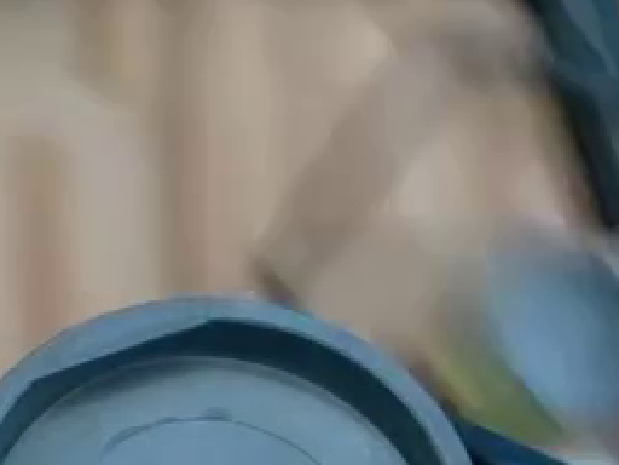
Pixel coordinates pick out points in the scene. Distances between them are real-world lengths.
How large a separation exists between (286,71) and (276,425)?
38.5cm

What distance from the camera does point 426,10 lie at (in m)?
0.533

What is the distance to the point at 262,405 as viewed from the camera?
107 millimetres

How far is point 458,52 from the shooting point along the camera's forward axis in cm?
52.5

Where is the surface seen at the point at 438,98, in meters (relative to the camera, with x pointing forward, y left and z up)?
(0.500, -0.072, 0.078)

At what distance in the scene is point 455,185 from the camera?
0.472 meters

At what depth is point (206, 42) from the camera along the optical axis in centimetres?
46.5

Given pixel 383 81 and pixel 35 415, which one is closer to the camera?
pixel 35 415

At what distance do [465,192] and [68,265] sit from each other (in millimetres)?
226

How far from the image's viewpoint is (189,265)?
391mm

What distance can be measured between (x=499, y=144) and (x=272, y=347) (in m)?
0.410

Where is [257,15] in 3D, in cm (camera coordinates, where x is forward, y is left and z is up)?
(48.7, 3.3, 12.9)

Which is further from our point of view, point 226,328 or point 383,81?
point 383,81

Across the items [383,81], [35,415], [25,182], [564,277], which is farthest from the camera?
[383,81]

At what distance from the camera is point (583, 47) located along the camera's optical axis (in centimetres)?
56.0

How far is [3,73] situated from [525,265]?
0.283m

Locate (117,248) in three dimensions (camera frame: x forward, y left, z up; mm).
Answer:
(383, 95, -7)

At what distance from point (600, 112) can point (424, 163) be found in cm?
13.1

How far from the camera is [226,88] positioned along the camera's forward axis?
0.453m

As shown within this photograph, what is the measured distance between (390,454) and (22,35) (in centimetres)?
38.8

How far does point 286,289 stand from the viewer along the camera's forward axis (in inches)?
15.85

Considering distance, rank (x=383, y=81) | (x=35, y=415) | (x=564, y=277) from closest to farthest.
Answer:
(x=35, y=415)
(x=564, y=277)
(x=383, y=81)

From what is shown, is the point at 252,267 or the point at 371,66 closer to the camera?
the point at 252,267
